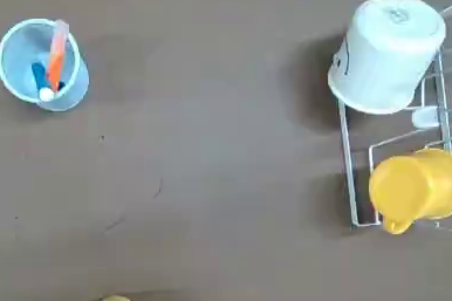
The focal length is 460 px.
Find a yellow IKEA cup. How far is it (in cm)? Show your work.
Location: (424, 185)
Edges: (408, 155), (430, 218)
Apparent size = sqrt((430 - 408)^2 + (218 - 155)^2) = 67 px
True size ≈ 6.6 cm
Distance = focal length * true size / apparent size = 460 * 6.6 / 67 = 45.3 cm
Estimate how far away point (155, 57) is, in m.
0.580
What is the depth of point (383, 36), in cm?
42.6
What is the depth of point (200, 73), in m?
0.581
